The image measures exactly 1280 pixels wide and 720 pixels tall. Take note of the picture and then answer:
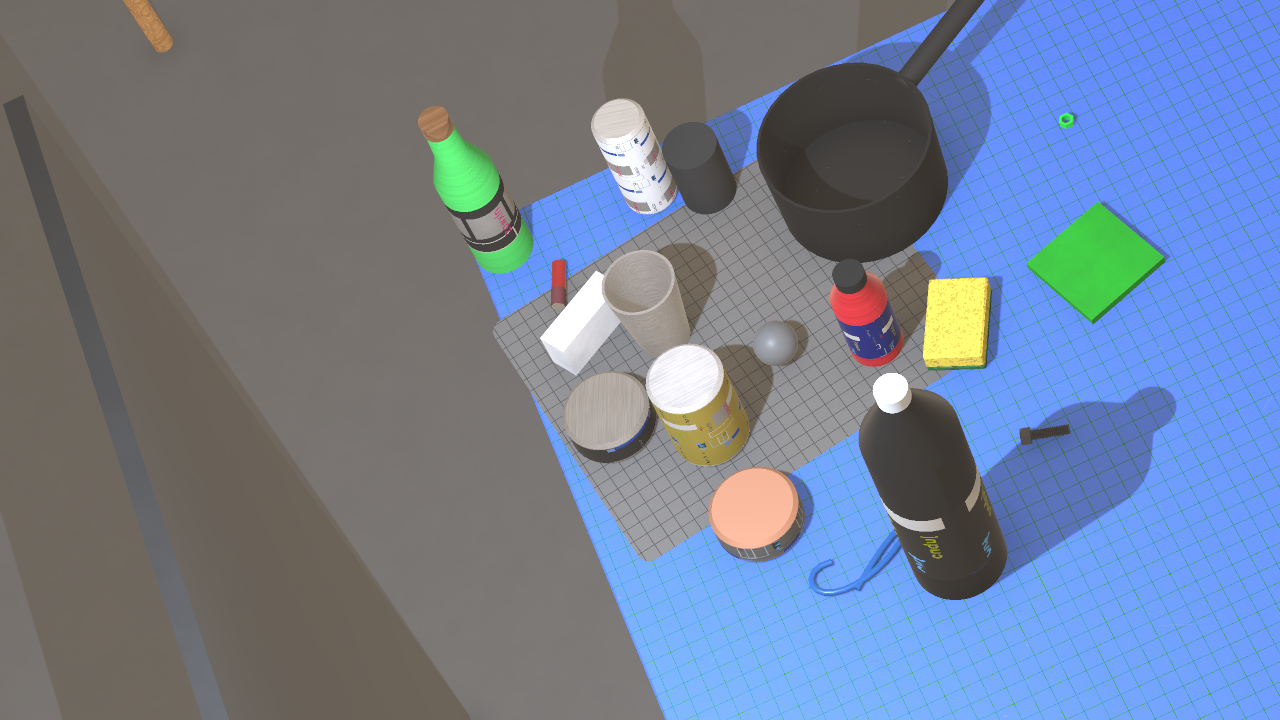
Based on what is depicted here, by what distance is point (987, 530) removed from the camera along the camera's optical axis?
3.173 m

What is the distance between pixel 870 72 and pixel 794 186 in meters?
0.139

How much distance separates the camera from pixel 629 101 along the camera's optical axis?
11.298 feet

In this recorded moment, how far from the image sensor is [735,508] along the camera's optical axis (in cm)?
330.3

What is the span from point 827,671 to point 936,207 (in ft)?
1.591

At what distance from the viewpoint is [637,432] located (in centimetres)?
337.7

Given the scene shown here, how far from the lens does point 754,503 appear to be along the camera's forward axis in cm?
330.0

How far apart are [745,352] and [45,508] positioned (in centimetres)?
151.6

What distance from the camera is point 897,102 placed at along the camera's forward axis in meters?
3.474

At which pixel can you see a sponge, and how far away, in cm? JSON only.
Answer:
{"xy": [957, 324], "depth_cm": 335.1}

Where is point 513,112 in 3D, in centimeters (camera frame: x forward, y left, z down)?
(477.7, 16.8, -32.9)

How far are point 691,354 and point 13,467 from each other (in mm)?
1643

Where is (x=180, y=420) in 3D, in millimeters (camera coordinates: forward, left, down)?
(3261, 416, 55)

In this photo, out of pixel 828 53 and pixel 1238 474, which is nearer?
pixel 1238 474

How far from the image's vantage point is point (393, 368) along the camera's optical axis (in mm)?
4620

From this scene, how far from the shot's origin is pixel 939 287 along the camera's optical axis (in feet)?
11.076

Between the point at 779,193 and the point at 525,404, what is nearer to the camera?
the point at 779,193

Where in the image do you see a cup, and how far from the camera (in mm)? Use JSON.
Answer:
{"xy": [647, 300], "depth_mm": 3448}

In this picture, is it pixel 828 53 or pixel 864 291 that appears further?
pixel 828 53
